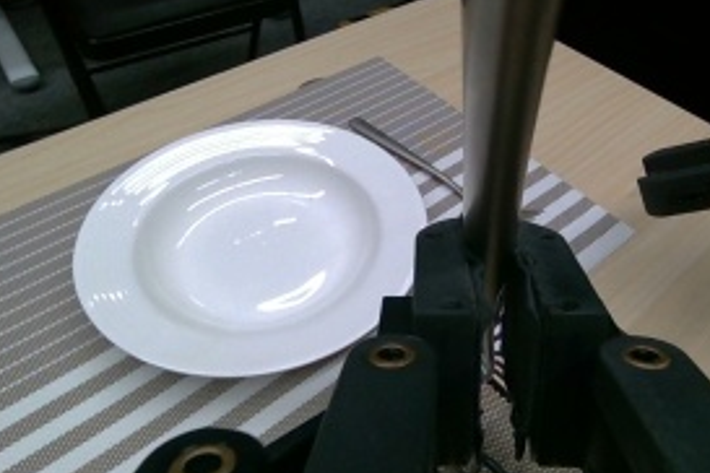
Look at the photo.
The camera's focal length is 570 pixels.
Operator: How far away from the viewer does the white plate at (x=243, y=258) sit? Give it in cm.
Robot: 37.0
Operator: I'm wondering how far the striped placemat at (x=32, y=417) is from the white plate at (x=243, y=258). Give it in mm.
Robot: 140
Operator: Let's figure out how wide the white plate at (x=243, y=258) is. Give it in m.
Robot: 0.204
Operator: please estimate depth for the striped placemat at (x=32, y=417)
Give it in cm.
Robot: 29.8
